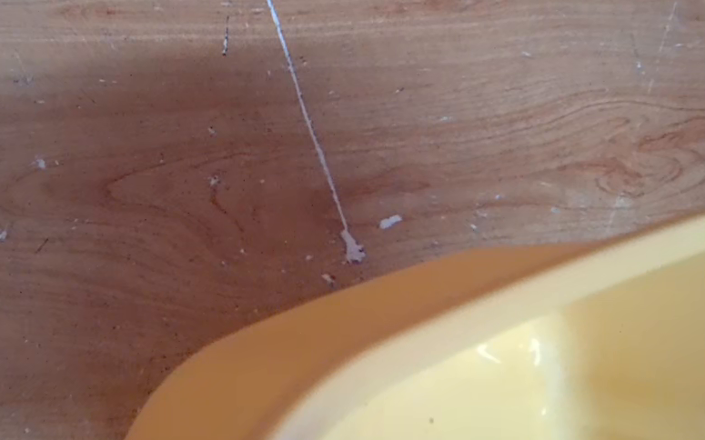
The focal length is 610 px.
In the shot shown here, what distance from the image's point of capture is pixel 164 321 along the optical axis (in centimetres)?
20.3

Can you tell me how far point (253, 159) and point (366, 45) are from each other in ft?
0.24

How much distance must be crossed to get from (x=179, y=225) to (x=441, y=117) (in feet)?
0.40

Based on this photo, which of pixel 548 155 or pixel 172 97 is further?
pixel 548 155

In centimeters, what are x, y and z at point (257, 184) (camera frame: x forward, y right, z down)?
(23.1, -3.6, -1.3)

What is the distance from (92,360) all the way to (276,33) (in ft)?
0.46

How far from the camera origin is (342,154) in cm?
25.1

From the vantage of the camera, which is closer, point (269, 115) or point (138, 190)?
point (138, 190)

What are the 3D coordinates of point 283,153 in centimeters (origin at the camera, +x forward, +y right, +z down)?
(23.9, -2.7, -2.4)

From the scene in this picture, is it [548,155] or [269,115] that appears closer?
[269,115]

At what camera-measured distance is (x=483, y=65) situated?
11.54 inches

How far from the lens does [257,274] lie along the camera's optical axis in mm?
223

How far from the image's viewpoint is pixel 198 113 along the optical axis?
0.744 ft

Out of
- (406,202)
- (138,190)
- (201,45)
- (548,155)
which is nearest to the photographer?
(138,190)

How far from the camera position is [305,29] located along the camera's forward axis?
0.844 feet

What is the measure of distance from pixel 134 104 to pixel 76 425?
0.357 feet

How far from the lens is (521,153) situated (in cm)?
29.0

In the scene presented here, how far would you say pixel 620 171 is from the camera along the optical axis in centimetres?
31.1

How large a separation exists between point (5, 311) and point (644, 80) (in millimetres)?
294

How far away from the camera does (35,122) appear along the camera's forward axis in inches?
7.74

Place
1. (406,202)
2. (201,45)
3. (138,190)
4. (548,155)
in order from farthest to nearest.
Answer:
(548,155), (406,202), (201,45), (138,190)

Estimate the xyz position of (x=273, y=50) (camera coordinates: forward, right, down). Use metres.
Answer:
(0.248, -0.032, -0.064)

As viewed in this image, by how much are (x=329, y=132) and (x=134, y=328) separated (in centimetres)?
10.6
